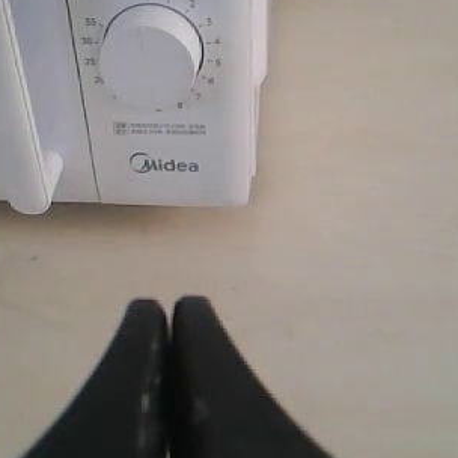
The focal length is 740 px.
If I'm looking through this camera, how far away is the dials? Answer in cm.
32.7
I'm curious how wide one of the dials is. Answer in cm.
4.4
